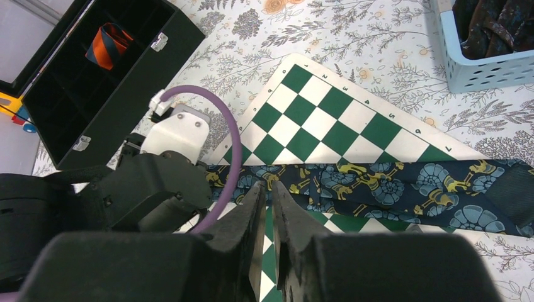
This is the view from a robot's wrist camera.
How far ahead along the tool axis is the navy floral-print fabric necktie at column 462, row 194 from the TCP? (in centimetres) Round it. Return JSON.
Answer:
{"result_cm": 7}
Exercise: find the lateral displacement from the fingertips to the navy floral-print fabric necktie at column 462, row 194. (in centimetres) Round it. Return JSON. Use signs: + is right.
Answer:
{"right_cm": 21}
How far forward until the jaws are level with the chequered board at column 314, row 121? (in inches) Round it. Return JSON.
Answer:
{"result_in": 8}
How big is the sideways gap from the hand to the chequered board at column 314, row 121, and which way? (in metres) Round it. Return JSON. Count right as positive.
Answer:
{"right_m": 0.06}
